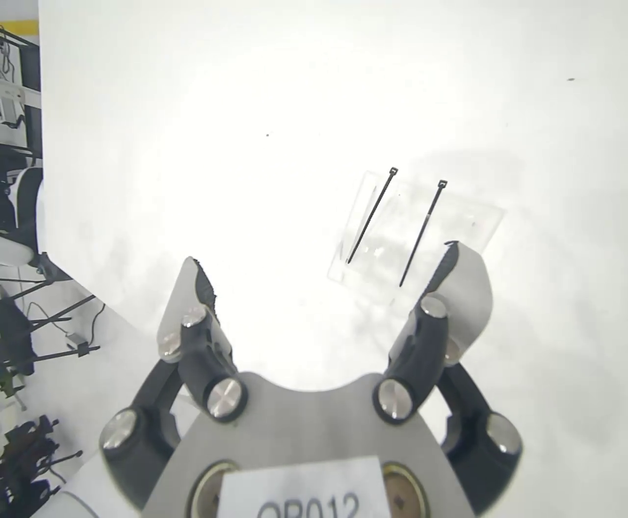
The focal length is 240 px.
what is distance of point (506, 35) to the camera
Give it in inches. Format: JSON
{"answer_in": 6.1}
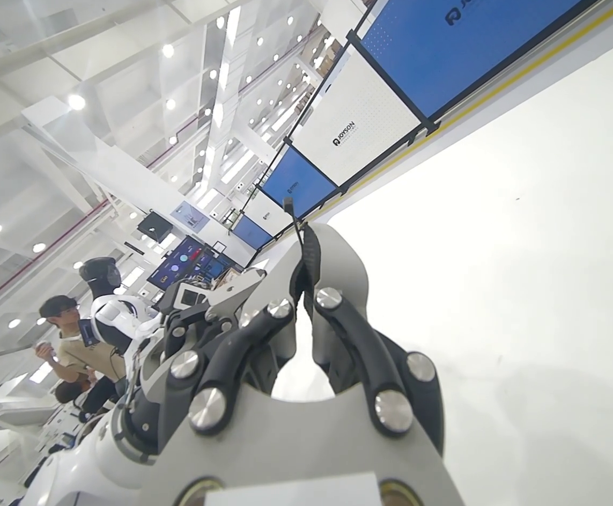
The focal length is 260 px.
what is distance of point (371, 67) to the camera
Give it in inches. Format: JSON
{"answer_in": 78.9}
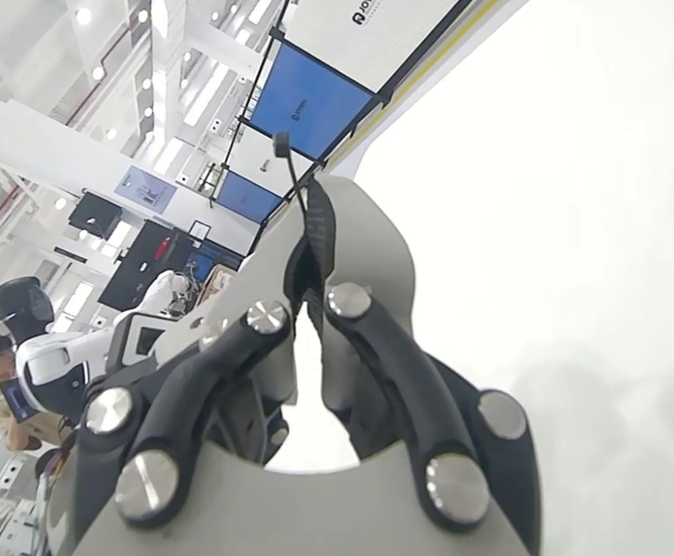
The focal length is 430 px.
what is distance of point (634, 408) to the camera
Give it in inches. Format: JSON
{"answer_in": 7.4}
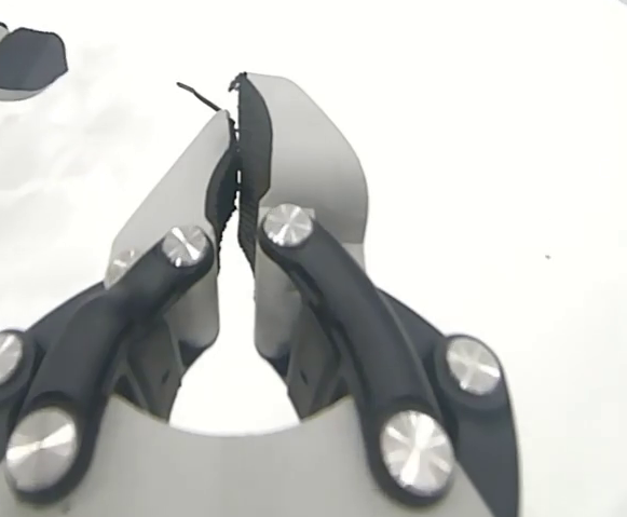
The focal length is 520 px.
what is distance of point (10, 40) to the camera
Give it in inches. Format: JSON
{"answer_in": 9.3}
